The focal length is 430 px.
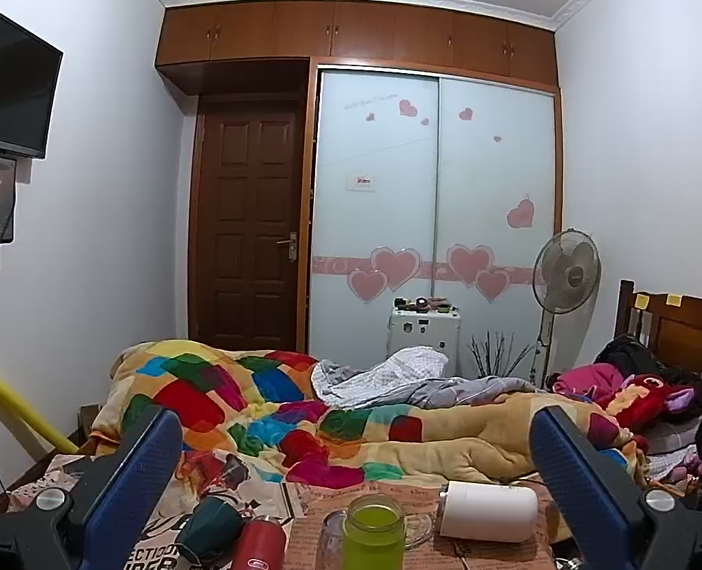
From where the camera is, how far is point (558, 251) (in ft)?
6.133

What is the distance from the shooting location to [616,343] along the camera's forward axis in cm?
147.0

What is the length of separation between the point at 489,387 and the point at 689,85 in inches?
55.57

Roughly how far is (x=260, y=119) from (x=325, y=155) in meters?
0.892

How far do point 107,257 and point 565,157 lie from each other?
8.749ft

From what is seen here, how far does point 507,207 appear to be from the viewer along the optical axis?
2.357 m

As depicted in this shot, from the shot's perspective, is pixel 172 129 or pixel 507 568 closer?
pixel 507 568

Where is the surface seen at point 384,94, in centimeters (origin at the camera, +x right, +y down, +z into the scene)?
(19.2, -111.1, 229.2)

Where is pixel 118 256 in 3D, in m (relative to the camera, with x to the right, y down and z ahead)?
(-1.272, -0.158, 2.073)

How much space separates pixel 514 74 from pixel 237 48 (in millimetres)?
1687

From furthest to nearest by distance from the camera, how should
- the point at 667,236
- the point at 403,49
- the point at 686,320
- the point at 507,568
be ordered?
the point at 403,49, the point at 667,236, the point at 686,320, the point at 507,568

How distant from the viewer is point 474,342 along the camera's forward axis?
2406mm

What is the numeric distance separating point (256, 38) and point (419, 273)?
1.722 metres

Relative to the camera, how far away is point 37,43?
3.323 ft

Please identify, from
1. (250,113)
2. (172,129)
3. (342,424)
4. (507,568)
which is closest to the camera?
(507,568)

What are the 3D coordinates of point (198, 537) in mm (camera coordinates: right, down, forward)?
(-193, 316, 440)

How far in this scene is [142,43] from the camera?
6.428 feet

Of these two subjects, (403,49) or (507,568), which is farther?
(403,49)

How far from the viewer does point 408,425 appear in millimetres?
1002

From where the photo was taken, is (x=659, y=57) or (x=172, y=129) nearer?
(x=659, y=57)

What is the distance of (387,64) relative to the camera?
2224mm

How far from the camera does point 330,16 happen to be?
2185mm

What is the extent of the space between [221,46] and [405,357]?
2.114 m
